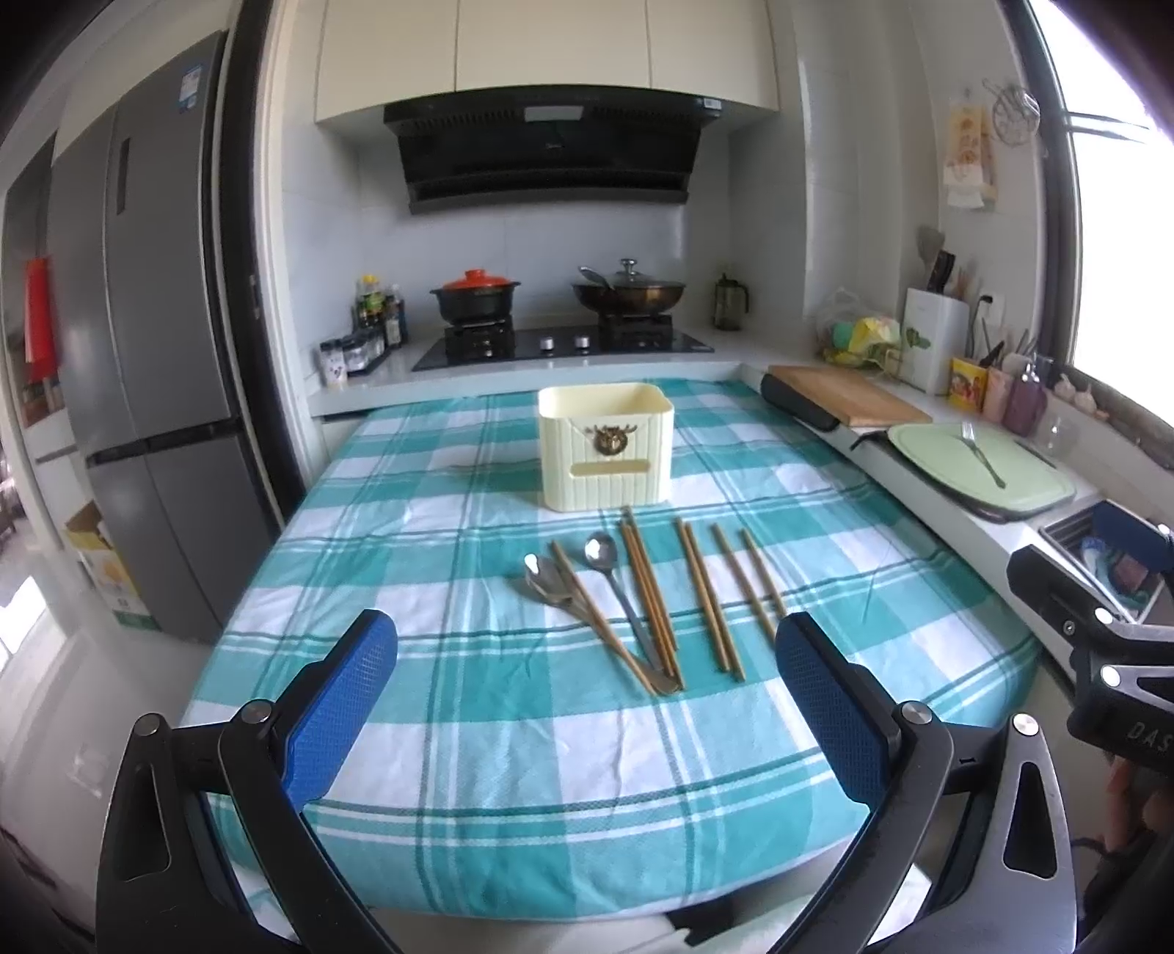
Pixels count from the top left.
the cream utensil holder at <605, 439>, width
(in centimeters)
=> Something like 15.5 centimeters.
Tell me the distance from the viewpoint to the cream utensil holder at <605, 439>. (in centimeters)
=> The depth is 51.6 centimeters.
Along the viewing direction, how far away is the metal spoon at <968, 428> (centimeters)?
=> 56.5 centimeters from the camera.
